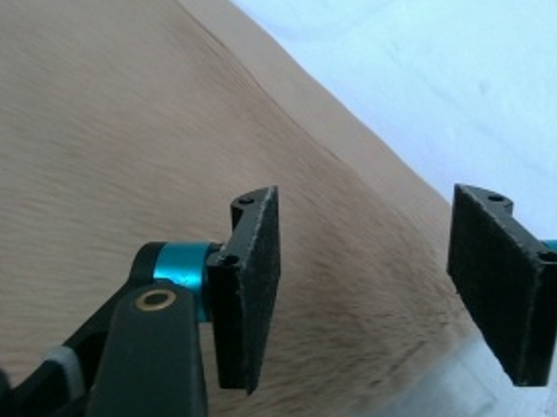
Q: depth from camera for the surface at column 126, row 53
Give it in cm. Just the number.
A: 18.1
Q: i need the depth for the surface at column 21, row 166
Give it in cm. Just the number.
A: 16.2
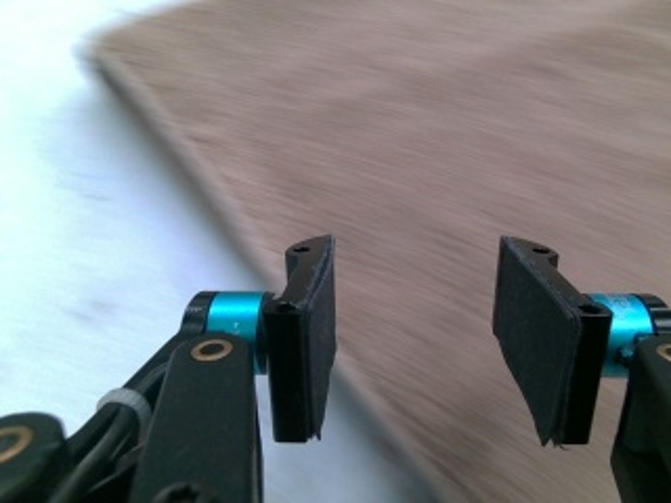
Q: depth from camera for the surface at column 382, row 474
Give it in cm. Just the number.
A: 12.3
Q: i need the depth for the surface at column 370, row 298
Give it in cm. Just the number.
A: 15.6
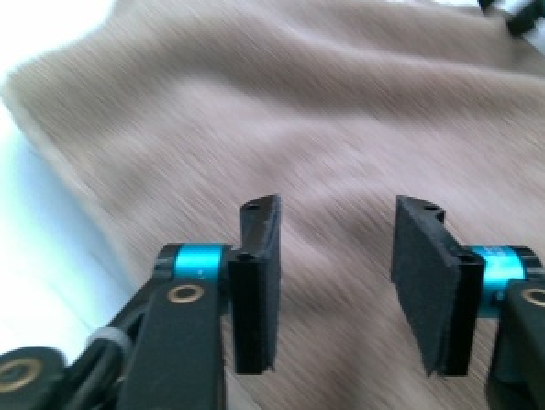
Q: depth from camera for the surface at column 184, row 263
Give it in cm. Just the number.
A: 8.2
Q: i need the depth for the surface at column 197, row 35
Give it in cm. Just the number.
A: 20.2
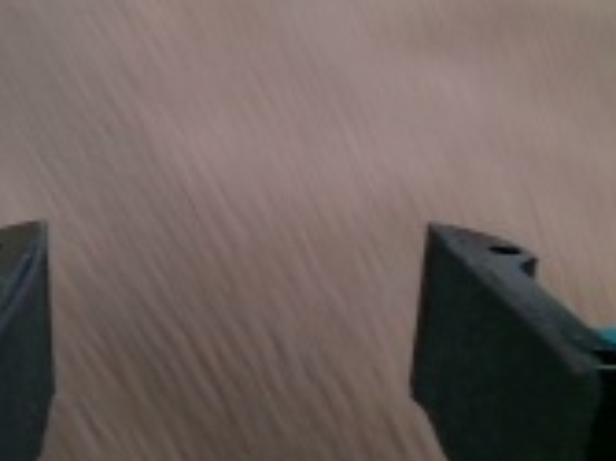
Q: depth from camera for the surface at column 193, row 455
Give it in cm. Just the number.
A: 16.8
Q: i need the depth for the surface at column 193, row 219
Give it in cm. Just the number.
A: 19.5
